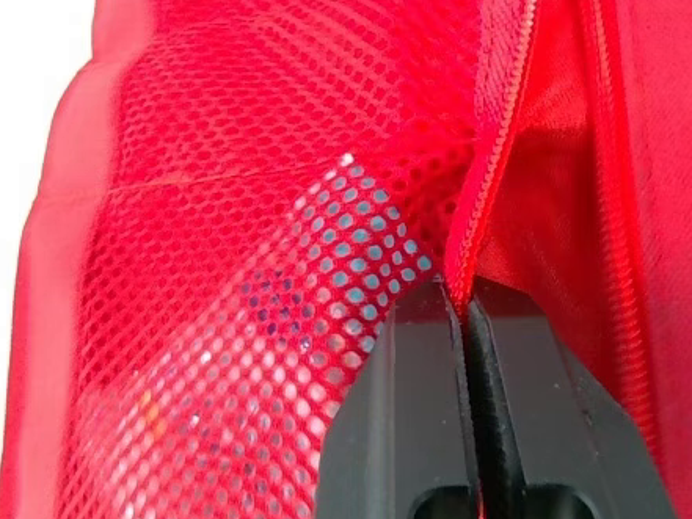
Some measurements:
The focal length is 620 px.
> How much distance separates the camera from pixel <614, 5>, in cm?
~10.3 cm.
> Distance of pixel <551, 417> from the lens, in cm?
~6.3 cm.
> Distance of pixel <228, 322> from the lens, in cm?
~11.8 cm.
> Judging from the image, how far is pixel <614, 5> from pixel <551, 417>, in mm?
~78 mm.
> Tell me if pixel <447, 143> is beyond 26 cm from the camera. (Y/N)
N.
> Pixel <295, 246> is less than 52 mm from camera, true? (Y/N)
N.
